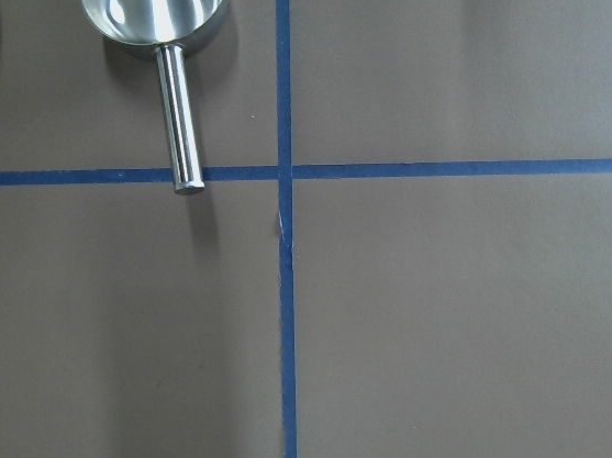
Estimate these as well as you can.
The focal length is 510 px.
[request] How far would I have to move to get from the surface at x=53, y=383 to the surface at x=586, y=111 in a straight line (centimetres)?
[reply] ~43.3 cm
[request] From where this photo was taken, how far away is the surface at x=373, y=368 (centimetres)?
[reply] ~36.4 cm
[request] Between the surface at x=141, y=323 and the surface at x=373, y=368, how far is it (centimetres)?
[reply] ~16.9 cm
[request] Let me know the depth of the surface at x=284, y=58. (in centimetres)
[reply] ~37.2 cm
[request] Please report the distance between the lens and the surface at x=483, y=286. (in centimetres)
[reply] ~36.7 cm
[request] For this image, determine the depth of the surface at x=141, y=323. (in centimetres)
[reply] ~36.5 cm
